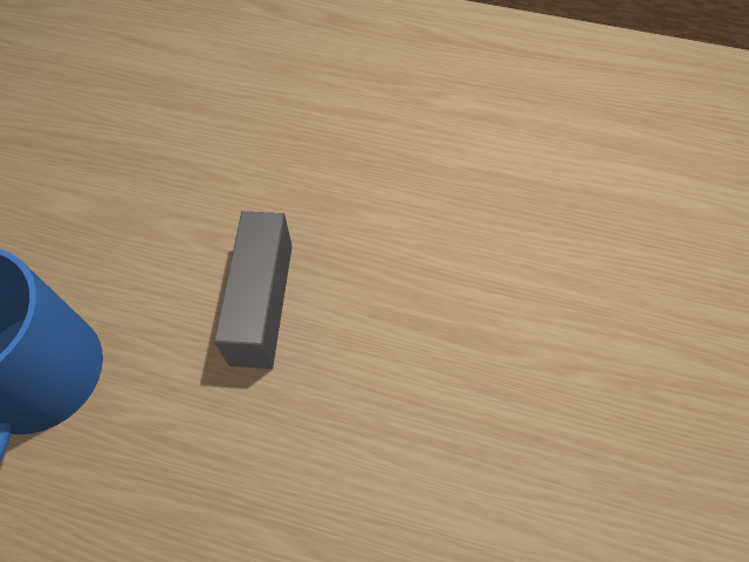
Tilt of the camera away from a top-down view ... 28 degrees
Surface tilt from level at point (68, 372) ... 90 degrees
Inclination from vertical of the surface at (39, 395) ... 0 degrees
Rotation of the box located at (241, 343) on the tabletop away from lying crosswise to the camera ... 86 degrees
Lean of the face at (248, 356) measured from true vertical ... 0 degrees
